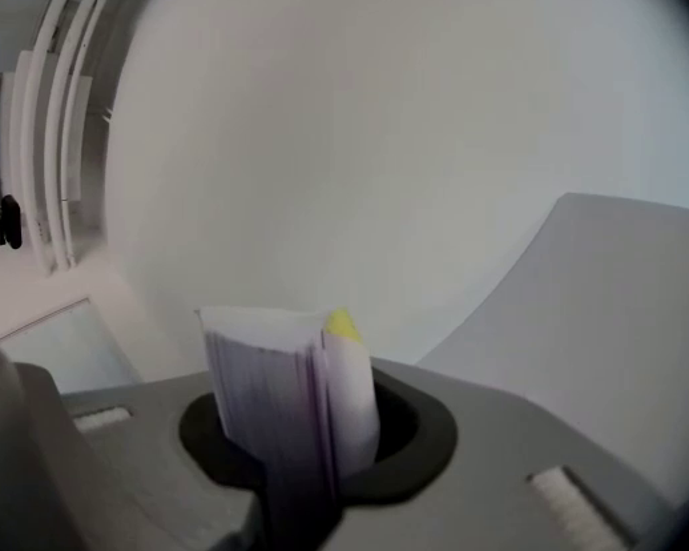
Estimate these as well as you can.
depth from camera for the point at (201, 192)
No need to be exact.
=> 17 inches.
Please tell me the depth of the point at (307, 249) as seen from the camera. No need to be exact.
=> 18 inches.
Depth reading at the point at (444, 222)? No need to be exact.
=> 15 inches.
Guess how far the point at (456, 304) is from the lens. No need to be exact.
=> 17 inches.
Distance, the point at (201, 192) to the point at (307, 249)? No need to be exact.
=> 14 inches.
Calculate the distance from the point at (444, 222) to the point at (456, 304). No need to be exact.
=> 7 inches.
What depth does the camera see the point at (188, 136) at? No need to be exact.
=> 15 inches.
